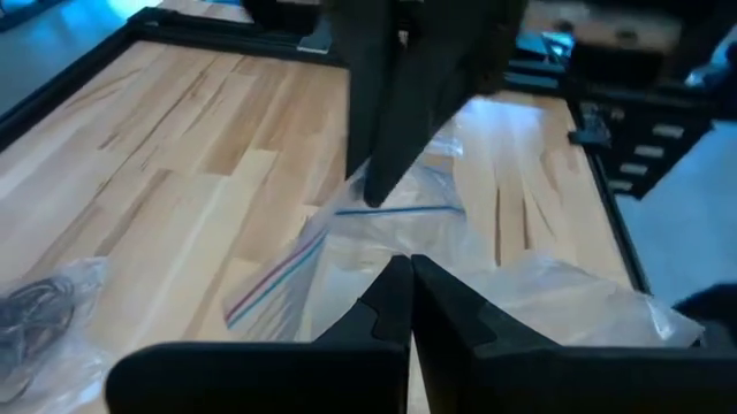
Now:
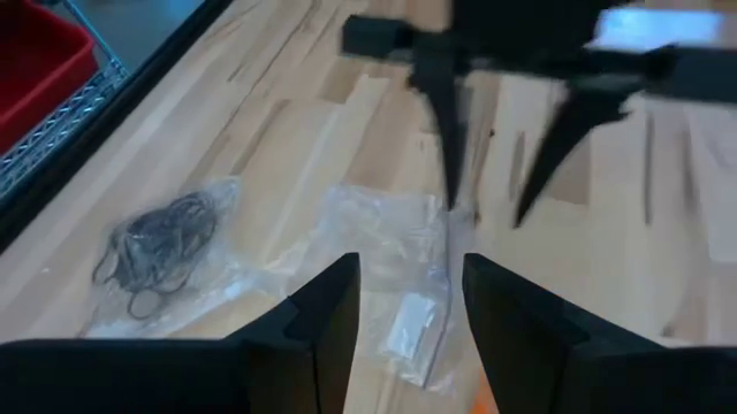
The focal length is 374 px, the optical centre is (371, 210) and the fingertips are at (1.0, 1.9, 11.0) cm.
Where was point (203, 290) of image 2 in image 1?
[49, 396]
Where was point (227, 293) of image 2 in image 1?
[82, 397]
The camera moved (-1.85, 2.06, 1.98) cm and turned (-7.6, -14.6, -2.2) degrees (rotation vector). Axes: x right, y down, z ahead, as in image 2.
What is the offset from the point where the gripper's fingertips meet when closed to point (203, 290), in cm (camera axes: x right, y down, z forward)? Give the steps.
In image 1: (49, 396)
Lens distortion: small, but the parallax is too slight for a reliable depth
Estimated depth ≈ 31.3 cm
Right of the camera = (x - centre x) · depth / focal length = (203 - 371) · 31.3 / 374 = -14.1 cm
Down from the camera = (y - centre y) · depth / focal length = (290 - 210) · 31.3 / 374 = 6.7 cm
Offset = (right, down, depth) - fingertips = (-14.1, 6.7, 31.3) - (1.0, 1.9, 11.0) = (-15.1, 4.8, 20.3) cm
Would the fingertips close on that exact spot? no
